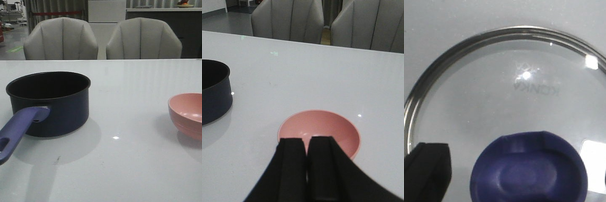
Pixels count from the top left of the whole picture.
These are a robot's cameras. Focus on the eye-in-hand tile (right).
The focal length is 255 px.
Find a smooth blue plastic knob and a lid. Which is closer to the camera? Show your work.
Smooth blue plastic knob: pixel (528, 187), depth: about 13.5 cm
Lid: pixel (521, 95), depth: about 18.3 cm
Comparison: 13.5 < 18.3
Closer: smooth blue plastic knob
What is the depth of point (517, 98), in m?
0.18
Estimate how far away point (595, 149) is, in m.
0.19
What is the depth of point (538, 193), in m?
0.14
